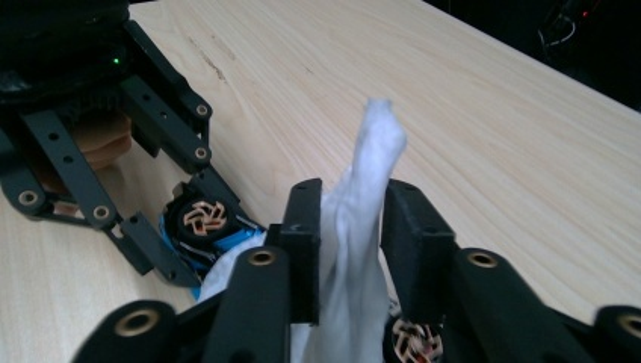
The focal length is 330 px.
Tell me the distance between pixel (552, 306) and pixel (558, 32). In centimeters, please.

around 176.3 cm

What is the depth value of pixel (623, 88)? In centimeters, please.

around 141.1 cm

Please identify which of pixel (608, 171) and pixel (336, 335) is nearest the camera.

pixel (336, 335)

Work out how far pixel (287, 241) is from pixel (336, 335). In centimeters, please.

around 3.5 cm

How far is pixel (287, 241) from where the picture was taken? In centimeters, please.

around 7.2 cm

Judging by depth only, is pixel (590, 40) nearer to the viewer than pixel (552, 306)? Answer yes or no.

no

